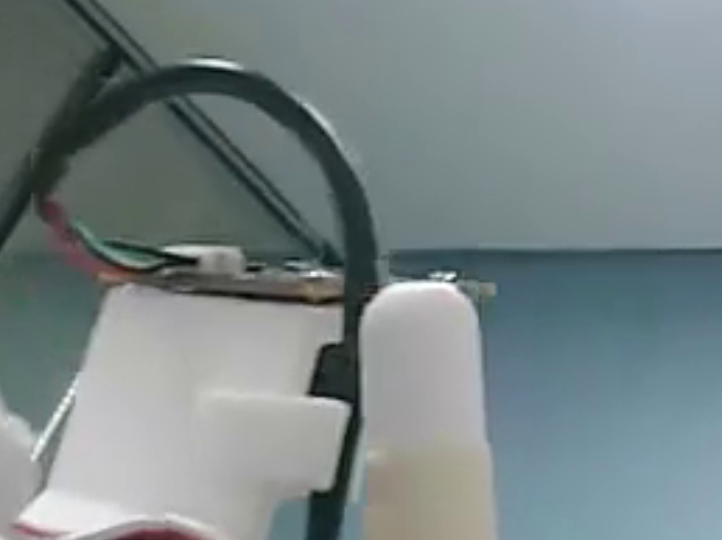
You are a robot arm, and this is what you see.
**Question:** the depth at the spot at pixel [667, 370]? Reply in plain English.
**Answer:** It's roughly 3.1 metres from the lens.

**Question:** please estimate depth for the spot at pixel [661, 26]
Reply in plain English.
**Answer:** Estimated at 2.6 metres.

**Question:** Calculate the distance from the spot at pixel [636, 65] to the spot at pixel [667, 429]. Reply in plain English.
**Answer:** The distance is about 0.9 metres.

**Question:** Distance of the spot at pixel [617, 93] from the lens? Reply in plain English.
**Answer:** Approximately 2.8 metres.

